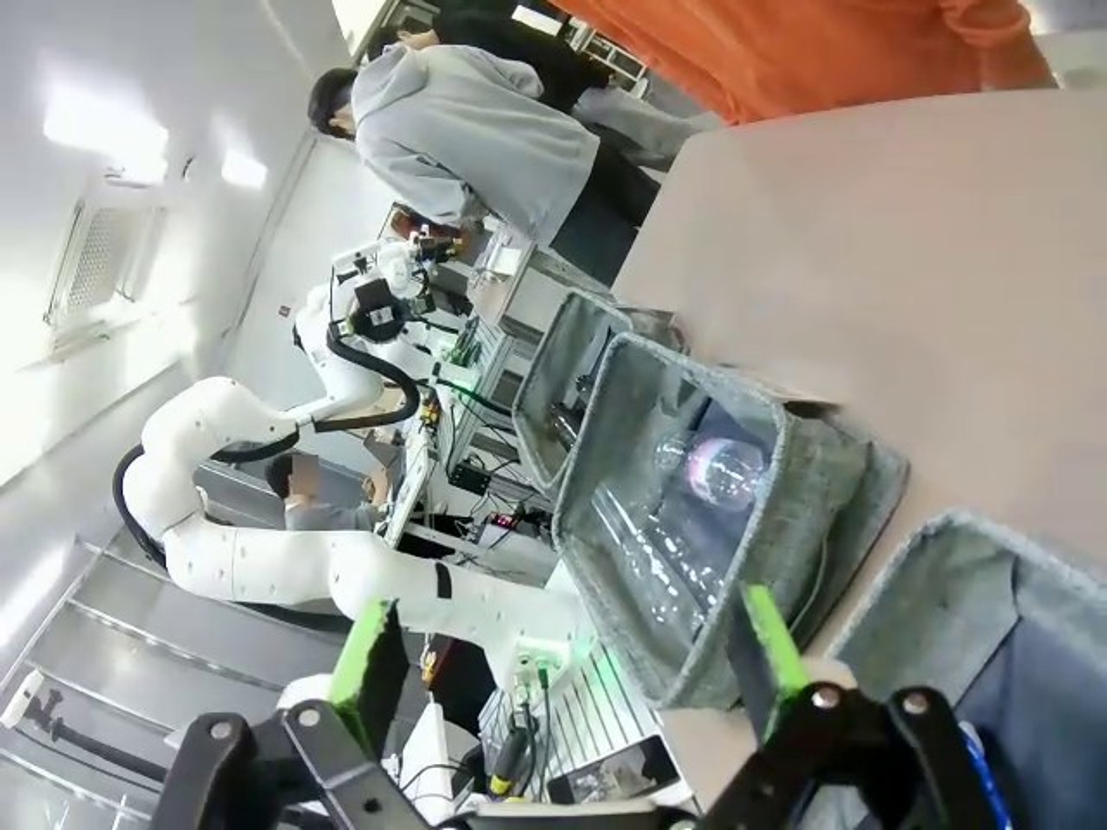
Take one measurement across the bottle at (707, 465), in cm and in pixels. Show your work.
True span ~ 5.4 cm
Endpoints: (698, 494), (717, 438)
Apparent span = sqrt((717 - 698)**2 + (494 - 438)**2) = 59 px
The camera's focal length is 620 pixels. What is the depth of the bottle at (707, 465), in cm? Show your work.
Distance = focal length * true span / apparent span = 620 * 5.4 / 59 = 56.7 cm
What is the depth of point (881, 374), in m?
0.415
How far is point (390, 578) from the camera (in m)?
0.853
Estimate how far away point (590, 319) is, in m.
0.922
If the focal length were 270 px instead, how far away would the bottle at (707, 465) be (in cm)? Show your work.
Distance = focal length * true span / apparent span = 270 * 5.4 / 59 = 24.7 cm
